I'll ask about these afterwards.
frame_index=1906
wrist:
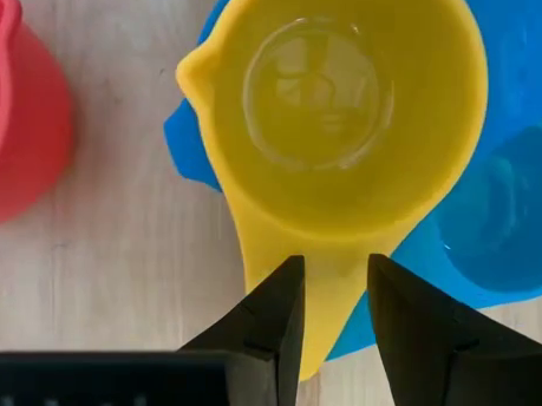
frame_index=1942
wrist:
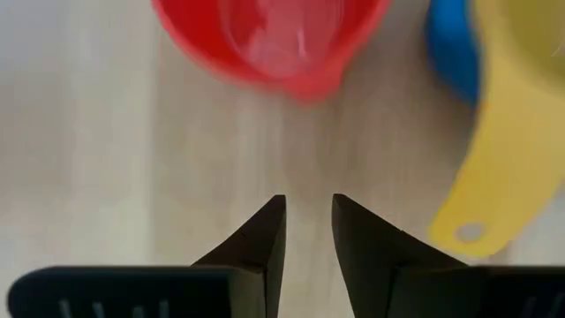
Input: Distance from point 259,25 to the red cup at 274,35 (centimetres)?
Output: 0.9 cm.
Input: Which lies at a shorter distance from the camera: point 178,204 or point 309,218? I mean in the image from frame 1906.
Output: Point 309,218.
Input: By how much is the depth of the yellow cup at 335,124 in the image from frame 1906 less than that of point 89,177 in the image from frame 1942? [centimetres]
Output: 3.1 cm.
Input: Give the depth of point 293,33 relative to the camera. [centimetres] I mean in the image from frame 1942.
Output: 13.5 cm.
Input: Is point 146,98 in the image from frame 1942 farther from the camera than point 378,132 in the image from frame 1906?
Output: Yep.
